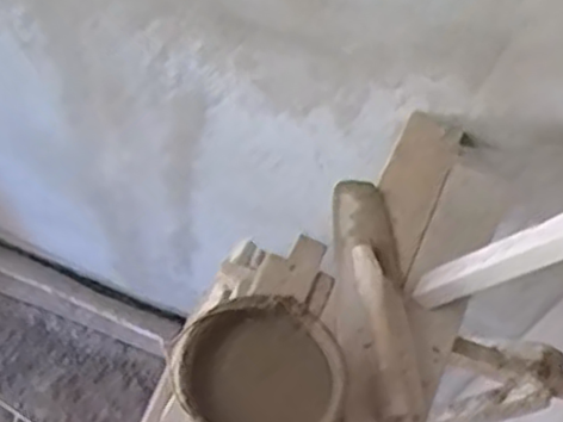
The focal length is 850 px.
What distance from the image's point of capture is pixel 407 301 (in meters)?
1.541

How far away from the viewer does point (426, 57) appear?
5.477 feet

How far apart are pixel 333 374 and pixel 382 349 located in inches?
5.50

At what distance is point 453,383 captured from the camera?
1.588m

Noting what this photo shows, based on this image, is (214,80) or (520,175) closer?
(520,175)

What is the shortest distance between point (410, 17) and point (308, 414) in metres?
0.757

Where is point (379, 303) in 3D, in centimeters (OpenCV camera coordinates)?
(17.6, 16.5, 151.4)

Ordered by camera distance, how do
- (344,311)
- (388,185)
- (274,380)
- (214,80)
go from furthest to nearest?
(214,80), (388,185), (344,311), (274,380)

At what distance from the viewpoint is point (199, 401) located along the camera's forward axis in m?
1.388

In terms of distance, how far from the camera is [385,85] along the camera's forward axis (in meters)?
1.779

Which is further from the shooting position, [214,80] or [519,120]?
[214,80]

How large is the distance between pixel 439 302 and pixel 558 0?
1.786 feet

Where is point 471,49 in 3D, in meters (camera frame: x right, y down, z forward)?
(0.352, -0.299, 1.571)

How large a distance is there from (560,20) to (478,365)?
637 mm

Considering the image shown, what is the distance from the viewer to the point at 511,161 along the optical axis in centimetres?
182.1

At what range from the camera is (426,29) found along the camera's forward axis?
5.260 ft

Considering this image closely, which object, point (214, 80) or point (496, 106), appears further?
point (214, 80)

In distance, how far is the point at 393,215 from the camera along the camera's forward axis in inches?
66.19

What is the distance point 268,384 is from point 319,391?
8.5 centimetres

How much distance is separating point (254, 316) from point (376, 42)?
659mm

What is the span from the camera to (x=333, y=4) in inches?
65.14

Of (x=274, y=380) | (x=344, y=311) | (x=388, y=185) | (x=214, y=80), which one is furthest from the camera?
(x=214, y=80)

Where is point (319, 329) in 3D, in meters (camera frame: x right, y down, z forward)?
(0.060, 0.190, 1.352)
